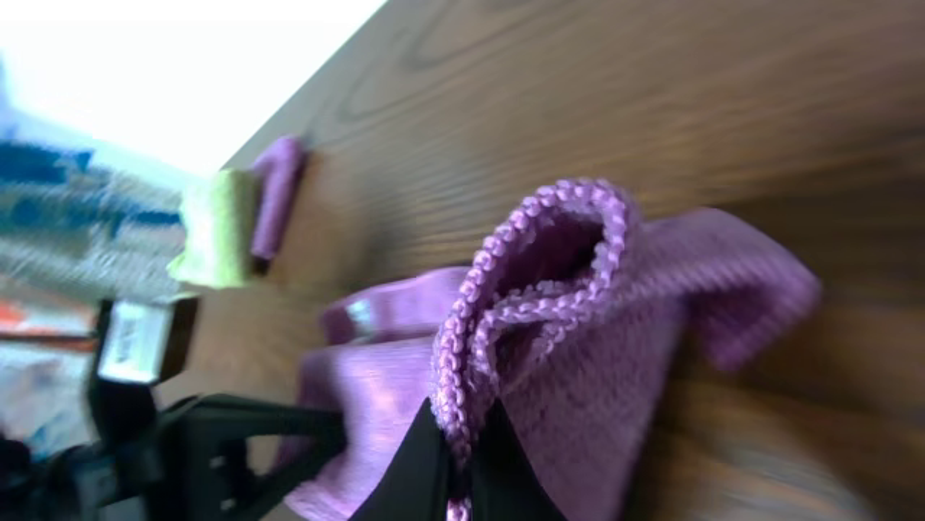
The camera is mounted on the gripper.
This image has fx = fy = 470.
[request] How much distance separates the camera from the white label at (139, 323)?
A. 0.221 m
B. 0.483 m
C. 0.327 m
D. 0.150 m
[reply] A.
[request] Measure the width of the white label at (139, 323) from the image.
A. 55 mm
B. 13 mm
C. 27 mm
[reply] C.
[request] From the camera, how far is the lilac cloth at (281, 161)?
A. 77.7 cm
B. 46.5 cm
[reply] B.
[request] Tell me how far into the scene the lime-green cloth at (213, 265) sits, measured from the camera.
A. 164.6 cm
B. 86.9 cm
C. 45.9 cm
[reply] C.
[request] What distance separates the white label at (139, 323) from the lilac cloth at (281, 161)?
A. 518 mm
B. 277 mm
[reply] B.
